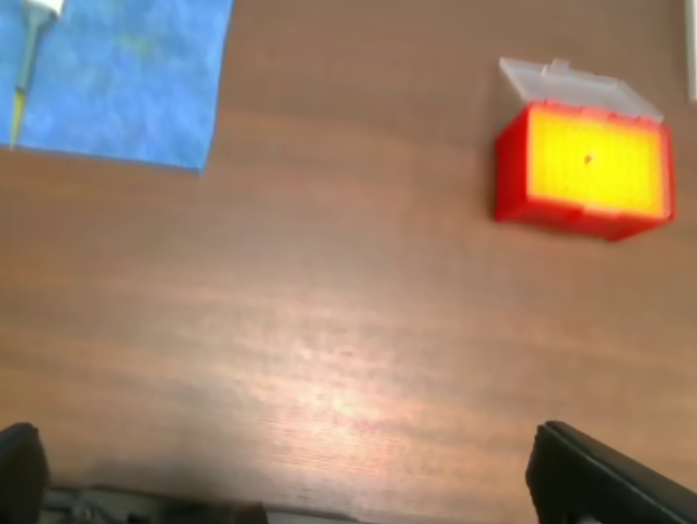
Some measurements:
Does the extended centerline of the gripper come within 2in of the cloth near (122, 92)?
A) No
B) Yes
A) No
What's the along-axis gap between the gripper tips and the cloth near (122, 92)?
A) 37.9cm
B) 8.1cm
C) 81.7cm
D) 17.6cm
A) 37.9cm
